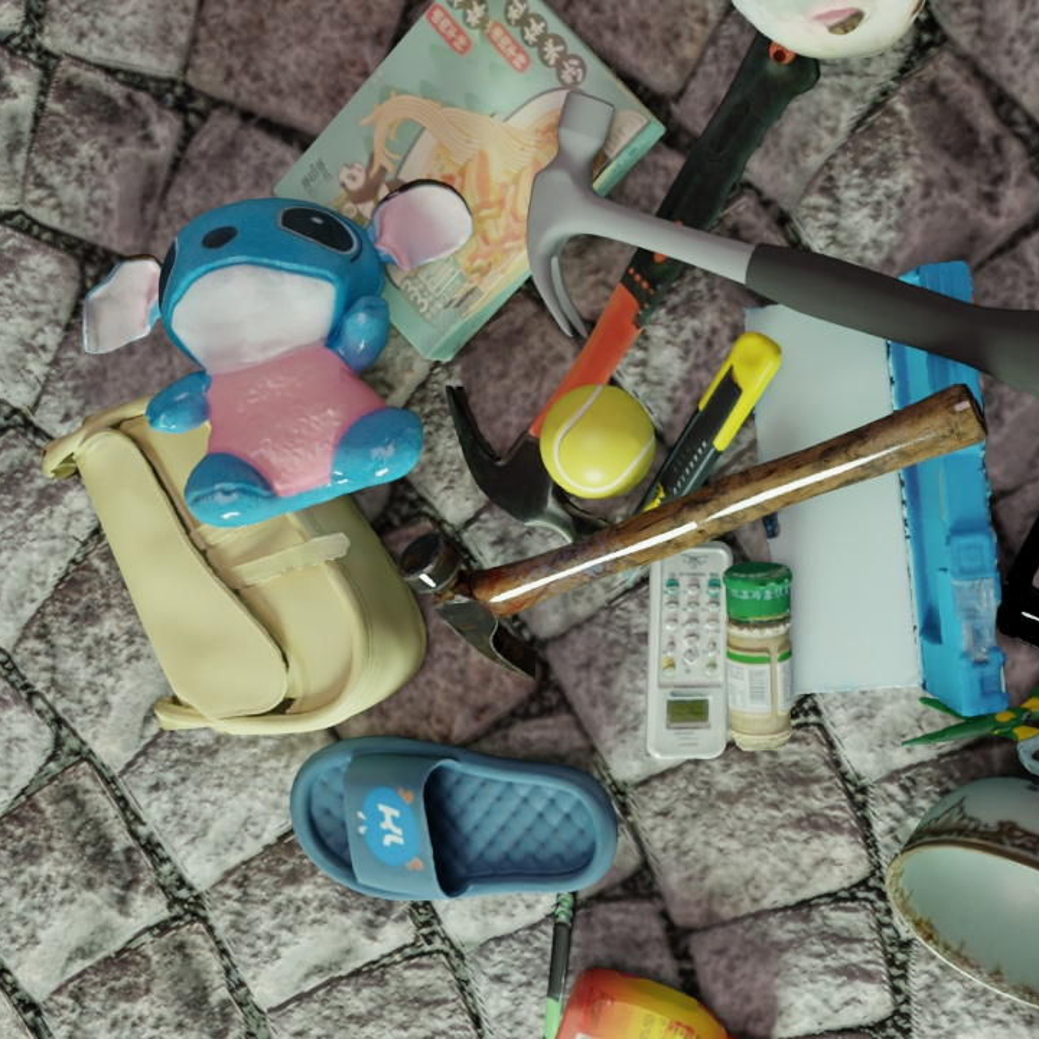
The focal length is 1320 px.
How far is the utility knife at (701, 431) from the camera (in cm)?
79.0
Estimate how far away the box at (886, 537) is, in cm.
75.5
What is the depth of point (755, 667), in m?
0.767
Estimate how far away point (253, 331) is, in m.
0.686
